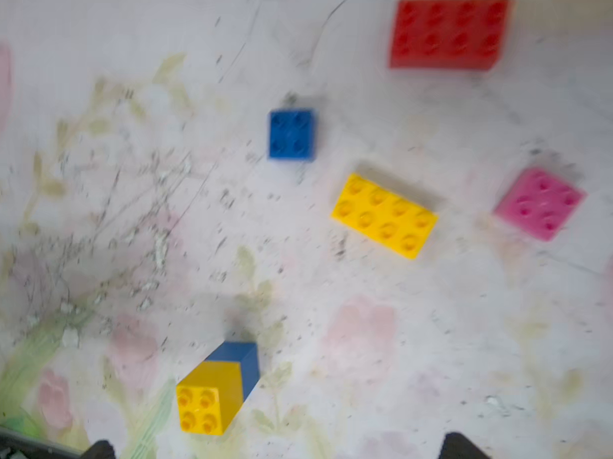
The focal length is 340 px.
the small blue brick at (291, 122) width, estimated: 32 mm
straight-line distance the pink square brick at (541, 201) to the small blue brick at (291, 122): 163 mm
